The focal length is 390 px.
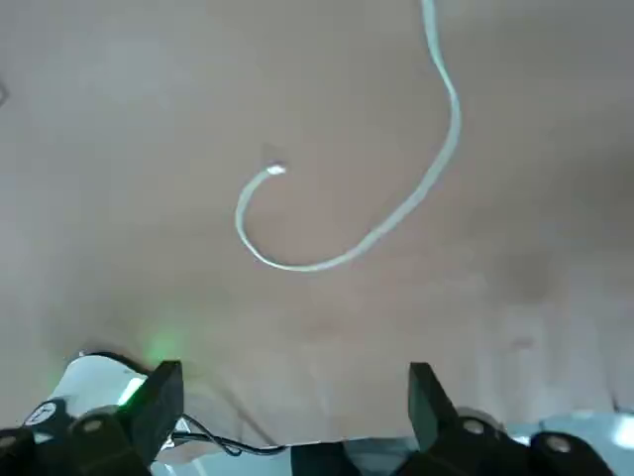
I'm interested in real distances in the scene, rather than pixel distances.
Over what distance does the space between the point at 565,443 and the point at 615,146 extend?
0.489m

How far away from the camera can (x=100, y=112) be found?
18.87 inches

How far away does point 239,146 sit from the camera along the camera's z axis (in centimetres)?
48.3

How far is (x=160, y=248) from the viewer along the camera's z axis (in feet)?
1.807

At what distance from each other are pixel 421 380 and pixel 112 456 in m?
0.088

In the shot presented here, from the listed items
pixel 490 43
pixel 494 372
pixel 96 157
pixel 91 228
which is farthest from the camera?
pixel 494 372

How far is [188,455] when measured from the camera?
731 mm

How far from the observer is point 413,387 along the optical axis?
0.436 ft

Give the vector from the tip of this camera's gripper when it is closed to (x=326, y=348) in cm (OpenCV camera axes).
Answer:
(2.0, 11.3, 44.2)

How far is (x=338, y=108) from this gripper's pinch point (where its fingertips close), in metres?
0.367

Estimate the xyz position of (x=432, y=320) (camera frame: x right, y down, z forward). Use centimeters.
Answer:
(16.6, 11.3, 56.1)

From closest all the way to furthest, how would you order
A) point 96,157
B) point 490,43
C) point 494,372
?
point 490,43
point 96,157
point 494,372

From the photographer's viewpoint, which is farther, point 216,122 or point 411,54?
point 216,122

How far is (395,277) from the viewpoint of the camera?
1.764 ft

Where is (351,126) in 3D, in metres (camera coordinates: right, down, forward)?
(0.039, -0.141, 0.462)

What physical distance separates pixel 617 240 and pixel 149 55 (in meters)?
0.625

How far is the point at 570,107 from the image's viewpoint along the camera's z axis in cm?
43.4

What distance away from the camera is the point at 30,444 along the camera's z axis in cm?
9.5

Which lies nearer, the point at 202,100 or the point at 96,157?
the point at 202,100

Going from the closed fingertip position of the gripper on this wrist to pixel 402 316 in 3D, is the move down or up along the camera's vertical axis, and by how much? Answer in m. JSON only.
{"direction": "down", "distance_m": 0.057}

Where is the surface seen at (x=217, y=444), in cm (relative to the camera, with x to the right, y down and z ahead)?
(-17.8, 35.5, 67.3)

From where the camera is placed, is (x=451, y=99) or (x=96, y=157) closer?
(x=451, y=99)

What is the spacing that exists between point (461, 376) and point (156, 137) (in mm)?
560

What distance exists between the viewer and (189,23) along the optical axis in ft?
1.417

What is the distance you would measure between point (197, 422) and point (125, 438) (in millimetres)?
651

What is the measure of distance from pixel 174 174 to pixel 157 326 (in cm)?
25.6

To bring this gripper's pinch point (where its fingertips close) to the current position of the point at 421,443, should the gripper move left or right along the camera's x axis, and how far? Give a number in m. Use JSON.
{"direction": "right", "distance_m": 0.040}
